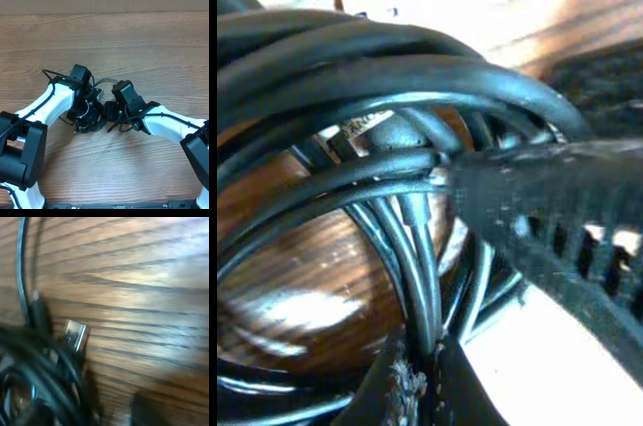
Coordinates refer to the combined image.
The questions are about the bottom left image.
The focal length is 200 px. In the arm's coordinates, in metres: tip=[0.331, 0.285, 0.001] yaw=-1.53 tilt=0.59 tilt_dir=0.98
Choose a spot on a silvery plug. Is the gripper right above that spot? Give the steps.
Silvery plug: pixel (75, 335)
Where the gripper would land: (107, 392)
Error right in the picture ~ -0.020 m
Error up in the picture ~ 0.029 m
Picture right, in the arm's axes = (cos(yaw), sin(yaw)) = (cos(-1.53), sin(-1.53)) = (0.041, -0.999)
Picture up, in the arm's axes = (-sin(yaw), cos(yaw)) = (0.999, 0.041)
Move = error right * picture right + error up * picture up = -0.020 * (0.041, -0.999) + 0.029 * (0.999, 0.041) = (0.028, 0.021) m
New position = tip + move = (0.331, 0.285) + (0.028, 0.021) = (0.359, 0.306) m
Length of the move = sqrt(0.028**2 + 0.021**2) = 0.035 m
Lined up (within 0.02 m)? 0.035 >= 0.02, so no
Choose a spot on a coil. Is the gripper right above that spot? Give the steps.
Coil: pixel (4, 372)
Where the gripper would land: (107, 392)
Error right in the picture ~ -0.073 m
Error up in the picture ~ 0.002 m
Picture right, in the arm's axes = (cos(yaw), sin(yaw)) = (cos(-1.53), sin(-1.53)) = (0.041, -0.999)
Picture up, in the arm's axes = (-sin(yaw), cos(yaw)) = (0.999, 0.041)
Move = error right * picture right + error up * picture up = -0.073 * (0.041, -0.999) + 0.002 * (0.999, 0.041) = (-0.001, 0.073) m
New position = tip + move = (0.331, 0.285) + (-0.001, 0.073) = (0.330, 0.358) m
Length of the move = sqrt((-0.001)**2 + 0.073**2) = 0.073 m
Lined up (within 0.02 m)? 0.073 >= 0.02, so no
